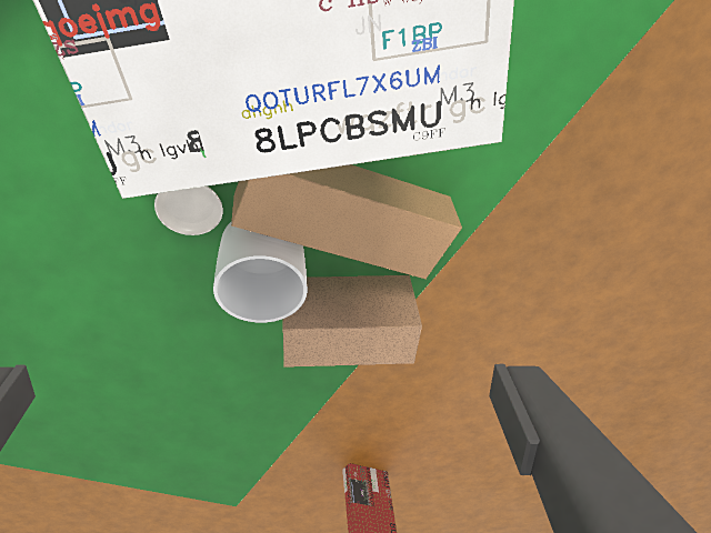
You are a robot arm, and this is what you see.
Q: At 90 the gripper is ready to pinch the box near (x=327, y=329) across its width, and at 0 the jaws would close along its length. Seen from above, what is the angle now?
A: 1 deg
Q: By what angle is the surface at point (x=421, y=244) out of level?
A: 0 deg
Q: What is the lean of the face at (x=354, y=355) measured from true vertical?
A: 90 deg
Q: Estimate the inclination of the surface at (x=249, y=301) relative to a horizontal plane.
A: 89 deg
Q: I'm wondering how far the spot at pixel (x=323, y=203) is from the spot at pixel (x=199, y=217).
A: 5 inches
